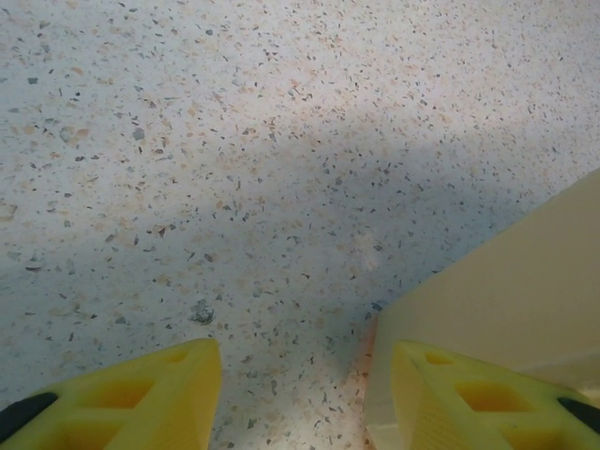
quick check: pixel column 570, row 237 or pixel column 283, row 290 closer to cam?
pixel column 570, row 237

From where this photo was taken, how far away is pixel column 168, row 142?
14.2 centimeters

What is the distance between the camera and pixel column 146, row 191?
13.3 centimeters

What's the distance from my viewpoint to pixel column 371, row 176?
17.7 centimeters

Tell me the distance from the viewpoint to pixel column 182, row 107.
14.9 centimeters

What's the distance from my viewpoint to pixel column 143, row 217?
13.0 centimeters

